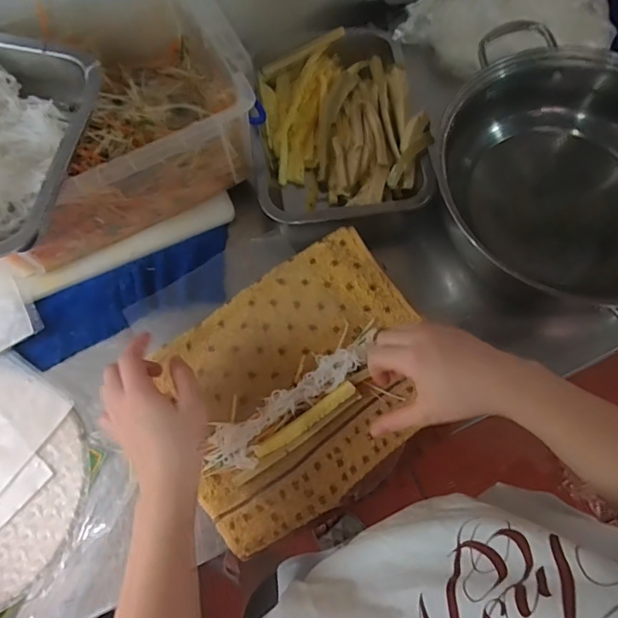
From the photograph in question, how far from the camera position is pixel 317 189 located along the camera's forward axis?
57.6cm

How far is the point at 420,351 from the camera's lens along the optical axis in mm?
392

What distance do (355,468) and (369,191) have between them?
29.2cm

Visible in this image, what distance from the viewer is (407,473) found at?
1.250 m

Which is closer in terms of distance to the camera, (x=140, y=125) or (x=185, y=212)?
(x=140, y=125)

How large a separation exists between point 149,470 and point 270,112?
0.424m

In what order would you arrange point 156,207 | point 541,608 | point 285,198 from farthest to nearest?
point 285,198
point 156,207
point 541,608

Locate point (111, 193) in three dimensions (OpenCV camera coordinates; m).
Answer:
(-0.185, -0.108, 0.462)

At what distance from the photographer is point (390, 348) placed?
0.420 m

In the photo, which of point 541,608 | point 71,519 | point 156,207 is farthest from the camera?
point 156,207

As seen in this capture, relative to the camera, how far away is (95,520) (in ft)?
1.469

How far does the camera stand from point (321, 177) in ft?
1.860

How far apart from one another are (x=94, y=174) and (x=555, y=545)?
1.403 ft

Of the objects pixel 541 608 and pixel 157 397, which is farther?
pixel 157 397

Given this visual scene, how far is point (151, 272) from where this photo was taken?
1.729ft

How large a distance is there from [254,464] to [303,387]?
0.273ft

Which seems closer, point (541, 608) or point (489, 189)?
point (541, 608)

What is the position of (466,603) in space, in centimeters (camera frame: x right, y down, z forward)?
(8.5, 15.9, 26.5)

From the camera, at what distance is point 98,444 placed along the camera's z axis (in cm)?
47.4

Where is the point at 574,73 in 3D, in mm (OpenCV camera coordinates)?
(270, -240, 501)

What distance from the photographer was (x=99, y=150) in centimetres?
47.0

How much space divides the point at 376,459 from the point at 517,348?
0.216 meters

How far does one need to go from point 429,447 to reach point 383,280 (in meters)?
0.845
